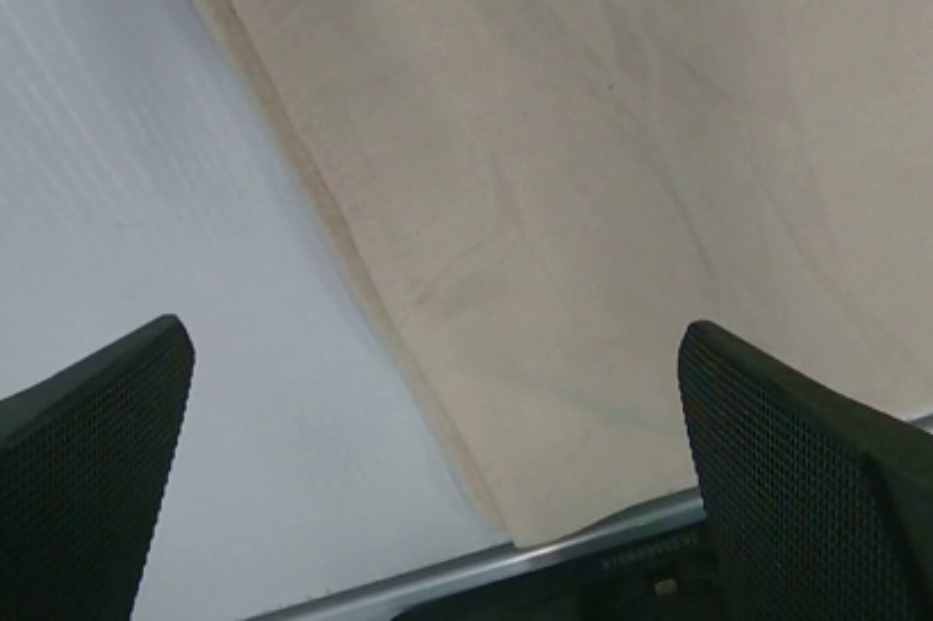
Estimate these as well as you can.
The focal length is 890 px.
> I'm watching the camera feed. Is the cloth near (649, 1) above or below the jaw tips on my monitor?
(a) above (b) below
a
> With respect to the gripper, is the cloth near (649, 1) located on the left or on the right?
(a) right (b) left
a
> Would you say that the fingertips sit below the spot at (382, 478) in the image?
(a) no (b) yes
a
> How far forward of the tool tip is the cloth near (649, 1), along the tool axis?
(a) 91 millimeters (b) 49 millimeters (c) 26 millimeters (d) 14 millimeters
a
